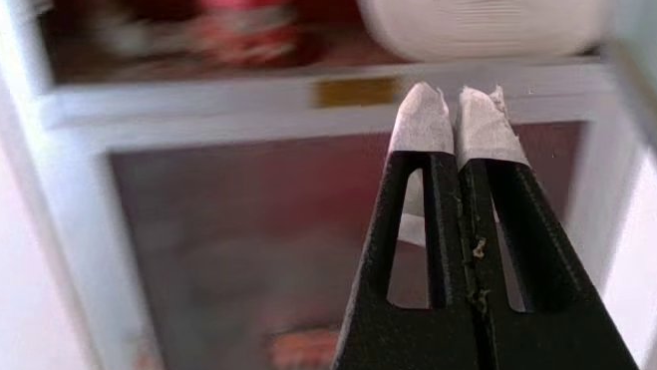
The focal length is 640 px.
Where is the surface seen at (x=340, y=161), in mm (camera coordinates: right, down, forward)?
(15, -29, 758)

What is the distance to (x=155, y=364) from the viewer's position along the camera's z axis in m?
0.95

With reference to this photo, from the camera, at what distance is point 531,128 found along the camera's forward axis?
0.74 meters

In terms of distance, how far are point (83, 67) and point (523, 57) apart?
48.6 cm

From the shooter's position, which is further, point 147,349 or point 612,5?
point 147,349

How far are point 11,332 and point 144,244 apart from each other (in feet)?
1.85

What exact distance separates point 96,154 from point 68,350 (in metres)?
0.68

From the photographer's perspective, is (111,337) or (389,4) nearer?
(389,4)

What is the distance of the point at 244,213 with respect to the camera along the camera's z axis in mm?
799

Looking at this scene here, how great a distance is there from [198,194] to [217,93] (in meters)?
0.14

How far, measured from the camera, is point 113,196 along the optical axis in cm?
76.9

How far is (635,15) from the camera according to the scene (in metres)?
0.64

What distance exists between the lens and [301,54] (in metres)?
0.73

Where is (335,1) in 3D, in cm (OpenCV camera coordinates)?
(0.9, -22.6, 78.4)

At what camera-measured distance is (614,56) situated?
0.66 metres

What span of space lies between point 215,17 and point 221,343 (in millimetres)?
467

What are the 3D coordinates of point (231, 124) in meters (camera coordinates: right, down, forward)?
(-0.104, -0.067, 0.716)

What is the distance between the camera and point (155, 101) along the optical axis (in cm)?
69.5

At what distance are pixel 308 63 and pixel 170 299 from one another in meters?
0.37

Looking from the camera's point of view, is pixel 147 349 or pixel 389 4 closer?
pixel 389 4

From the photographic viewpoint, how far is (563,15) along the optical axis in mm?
694
